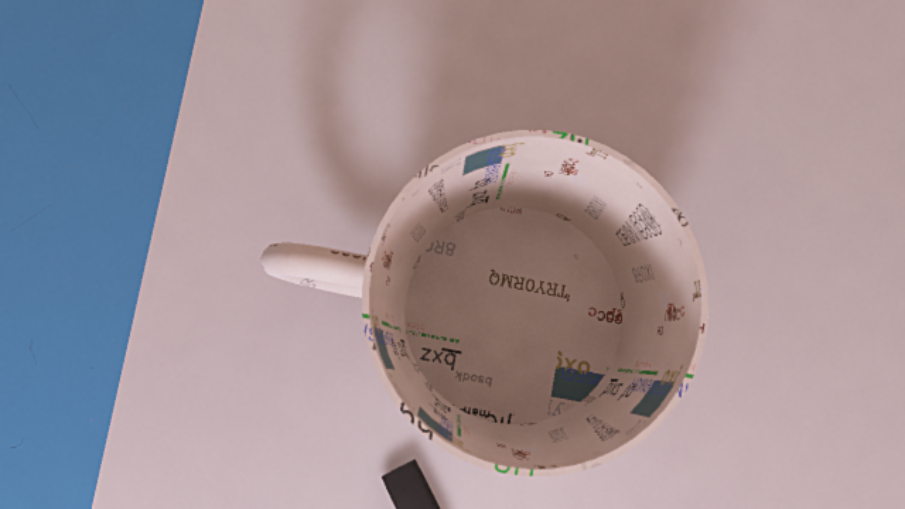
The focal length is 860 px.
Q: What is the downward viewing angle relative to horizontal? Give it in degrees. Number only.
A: 83
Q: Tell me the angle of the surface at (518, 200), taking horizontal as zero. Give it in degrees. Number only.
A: 82
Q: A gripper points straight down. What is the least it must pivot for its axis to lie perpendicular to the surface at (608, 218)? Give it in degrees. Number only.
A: 83
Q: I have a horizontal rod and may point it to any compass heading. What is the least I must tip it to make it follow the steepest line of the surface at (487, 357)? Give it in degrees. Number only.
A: 0
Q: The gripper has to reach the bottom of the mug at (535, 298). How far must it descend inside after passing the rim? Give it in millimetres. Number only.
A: 70
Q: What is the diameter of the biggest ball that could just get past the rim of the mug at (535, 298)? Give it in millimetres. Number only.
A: 93
